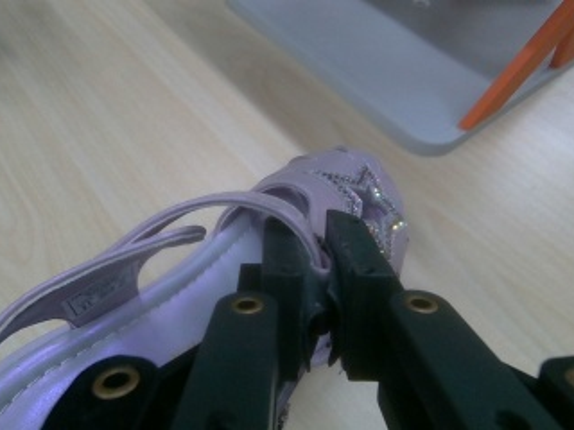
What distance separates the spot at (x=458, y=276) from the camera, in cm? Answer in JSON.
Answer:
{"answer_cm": 20.7}
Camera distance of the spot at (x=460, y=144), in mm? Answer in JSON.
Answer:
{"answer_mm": 255}
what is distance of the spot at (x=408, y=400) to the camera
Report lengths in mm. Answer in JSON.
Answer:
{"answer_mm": 65}
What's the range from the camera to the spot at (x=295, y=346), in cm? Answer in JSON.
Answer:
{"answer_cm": 7.7}
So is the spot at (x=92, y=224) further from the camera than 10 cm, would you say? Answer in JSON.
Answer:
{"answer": true}
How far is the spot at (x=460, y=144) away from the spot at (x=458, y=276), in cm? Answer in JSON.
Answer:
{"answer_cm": 9.4}
